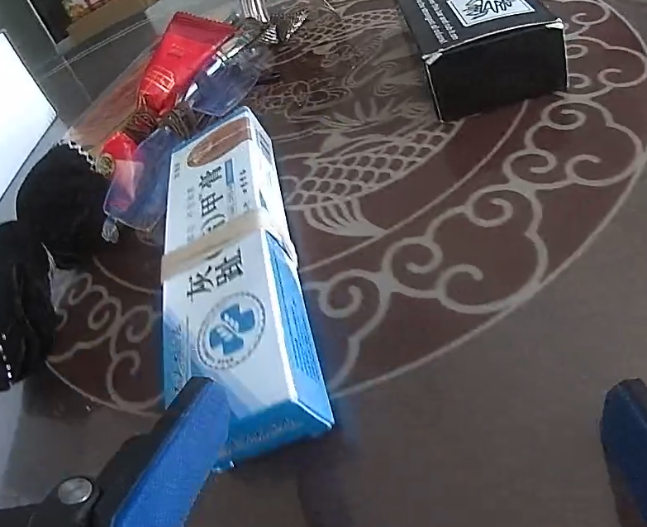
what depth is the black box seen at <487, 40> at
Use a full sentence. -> The photo places the black box seen at <487, 40> at a depth of 168 mm.
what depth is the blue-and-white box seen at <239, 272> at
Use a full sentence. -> The photo places the blue-and-white box seen at <239, 272> at a depth of 151 mm.
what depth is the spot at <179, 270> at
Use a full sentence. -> The photo places the spot at <179, 270> at a depth of 164 mm.
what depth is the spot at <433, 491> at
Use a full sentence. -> The photo places the spot at <433, 491> at a depth of 115 mm.
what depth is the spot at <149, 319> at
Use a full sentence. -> The photo places the spot at <149, 319> at a depth of 192 mm.
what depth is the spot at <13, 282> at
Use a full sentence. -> The photo places the spot at <13, 282> at a depth of 180 mm.
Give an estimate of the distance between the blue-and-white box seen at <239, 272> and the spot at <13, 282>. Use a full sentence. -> Between the blue-and-white box seen at <239, 272> and the spot at <13, 282>, the distance is 106 mm.
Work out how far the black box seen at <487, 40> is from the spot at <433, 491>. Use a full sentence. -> The real-world distance between the black box seen at <487, 40> and the spot at <433, 491> is approximately 152 mm.
